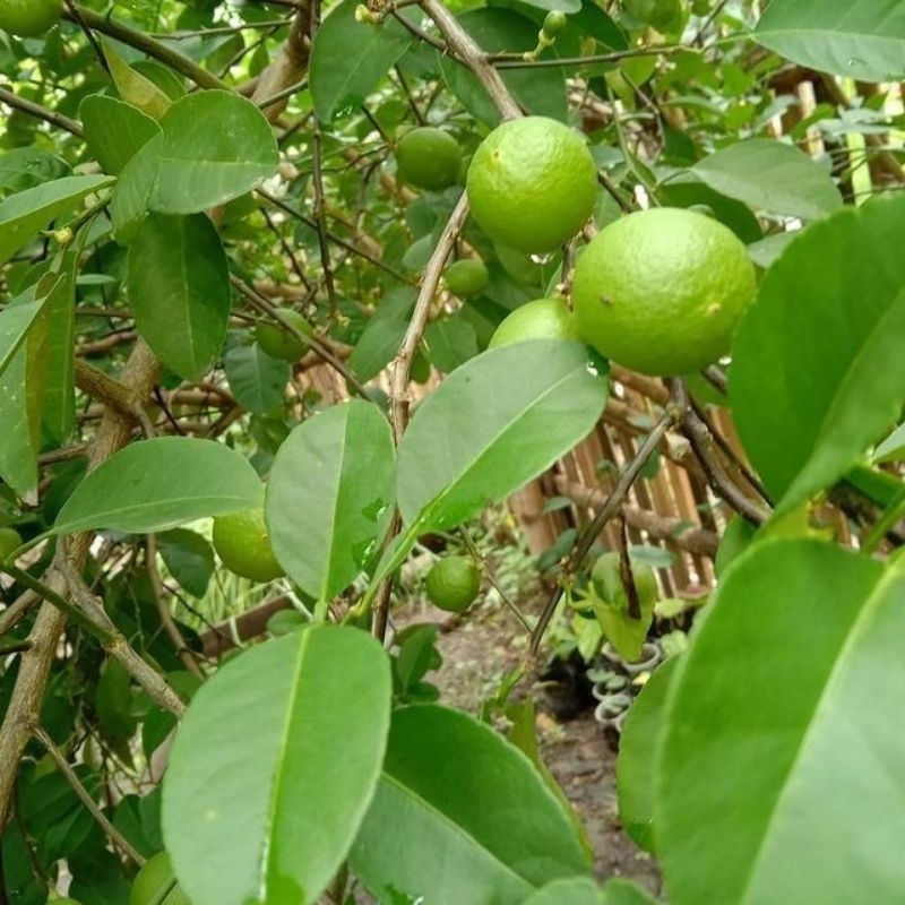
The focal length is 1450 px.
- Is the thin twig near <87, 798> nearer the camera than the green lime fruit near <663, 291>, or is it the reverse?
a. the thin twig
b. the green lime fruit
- b. the green lime fruit
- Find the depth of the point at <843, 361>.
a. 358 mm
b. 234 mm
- a. 358 mm
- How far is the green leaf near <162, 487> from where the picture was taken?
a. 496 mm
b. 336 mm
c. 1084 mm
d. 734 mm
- a. 496 mm
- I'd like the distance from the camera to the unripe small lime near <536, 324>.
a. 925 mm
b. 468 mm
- b. 468 mm
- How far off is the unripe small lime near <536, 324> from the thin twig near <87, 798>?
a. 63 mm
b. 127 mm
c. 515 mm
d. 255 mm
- d. 255 mm
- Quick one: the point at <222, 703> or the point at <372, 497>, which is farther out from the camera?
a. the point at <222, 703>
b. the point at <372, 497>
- b. the point at <372, 497>
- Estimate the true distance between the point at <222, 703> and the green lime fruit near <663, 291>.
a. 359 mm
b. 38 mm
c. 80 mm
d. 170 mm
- d. 170 mm
